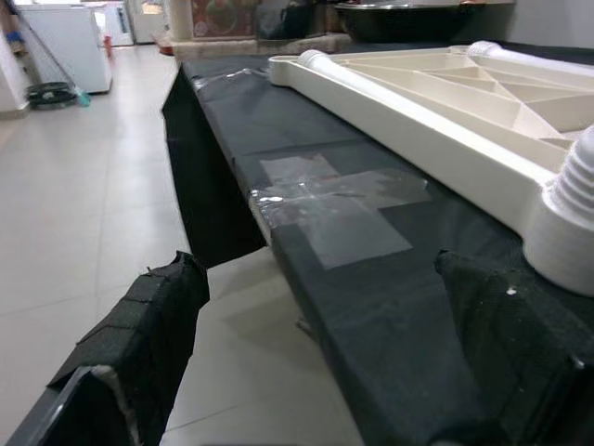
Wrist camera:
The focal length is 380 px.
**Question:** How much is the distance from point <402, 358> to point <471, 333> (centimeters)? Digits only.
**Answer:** 6.5

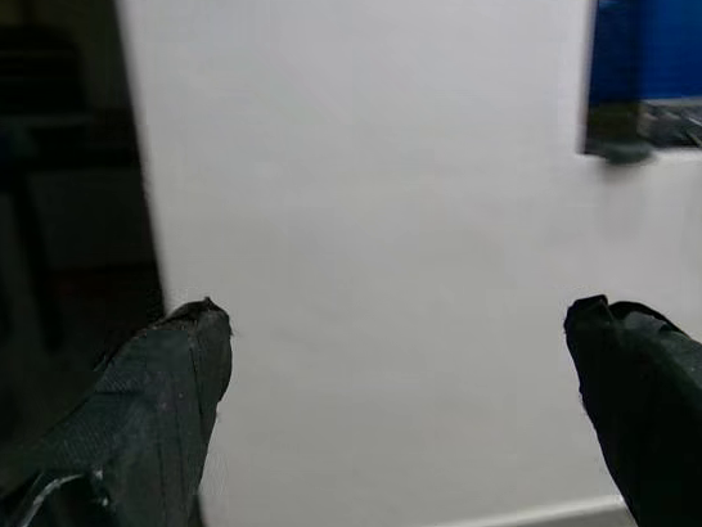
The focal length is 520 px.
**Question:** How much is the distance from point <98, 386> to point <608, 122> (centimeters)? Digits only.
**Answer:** 94.4

